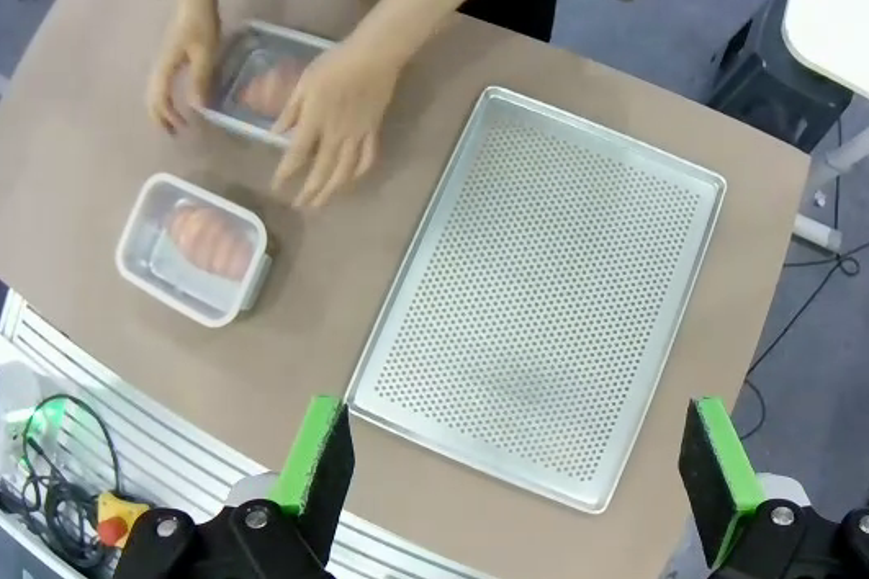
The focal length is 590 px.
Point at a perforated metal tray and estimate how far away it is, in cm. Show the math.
Position in the image: (522, 337)
Edges: (471, 464), (608, 130)
Span in the image = sqrt((608 - 471)^2 + (464 - 130)^2) = 361 px
Physical span: about 40.7 cm
Distance from the camera = focal length * physical span / span in the image = 590 * 40.7 / 361 = 66.5 cm
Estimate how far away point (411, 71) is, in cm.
69.5
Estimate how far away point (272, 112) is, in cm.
65.5
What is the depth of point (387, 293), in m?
0.646
